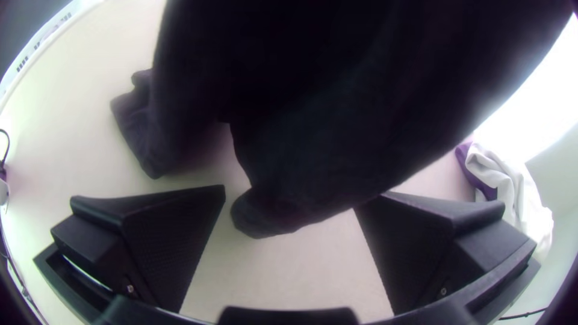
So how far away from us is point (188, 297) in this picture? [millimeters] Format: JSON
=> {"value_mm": 130}
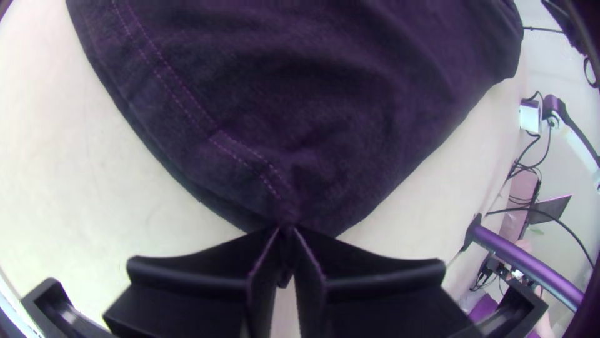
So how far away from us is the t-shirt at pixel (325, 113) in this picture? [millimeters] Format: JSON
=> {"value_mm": 111}
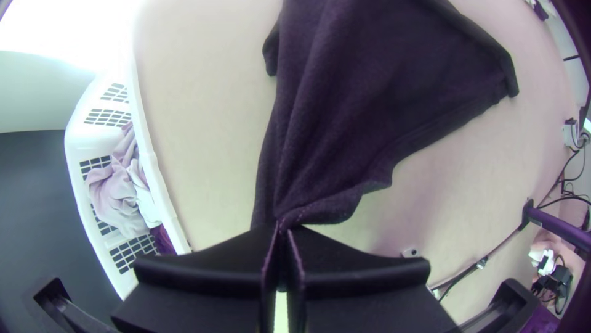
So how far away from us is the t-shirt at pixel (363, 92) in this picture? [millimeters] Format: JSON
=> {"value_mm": 206}
